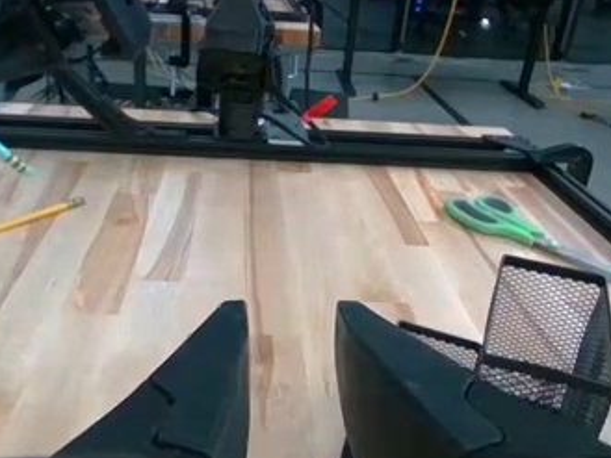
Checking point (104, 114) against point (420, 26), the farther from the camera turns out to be point (420, 26).
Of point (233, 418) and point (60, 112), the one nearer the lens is point (233, 418).
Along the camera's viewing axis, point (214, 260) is 51 cm out.
